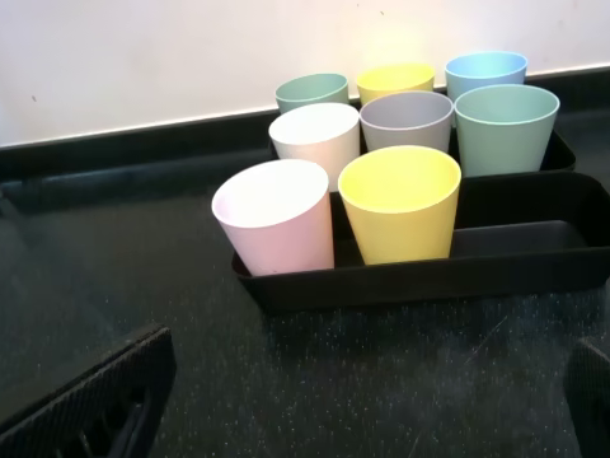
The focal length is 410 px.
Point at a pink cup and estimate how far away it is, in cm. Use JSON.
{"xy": [271, 201], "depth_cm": 31.3}
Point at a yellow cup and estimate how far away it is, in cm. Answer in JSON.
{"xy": [398, 183], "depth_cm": 32.0}
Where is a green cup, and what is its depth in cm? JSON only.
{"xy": [505, 112], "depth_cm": 37.1}
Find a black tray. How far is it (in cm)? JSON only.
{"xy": [544, 229], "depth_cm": 33.0}
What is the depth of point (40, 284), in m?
0.377
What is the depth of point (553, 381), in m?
0.233
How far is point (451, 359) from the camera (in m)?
0.254
